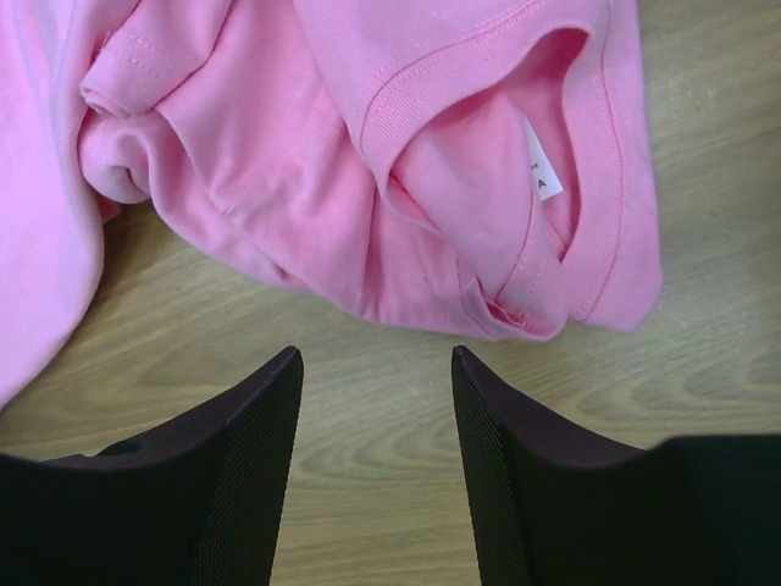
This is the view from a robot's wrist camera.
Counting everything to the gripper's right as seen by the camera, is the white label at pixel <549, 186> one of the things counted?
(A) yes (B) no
A
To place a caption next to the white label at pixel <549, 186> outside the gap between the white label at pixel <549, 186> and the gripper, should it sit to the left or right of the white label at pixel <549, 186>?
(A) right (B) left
A
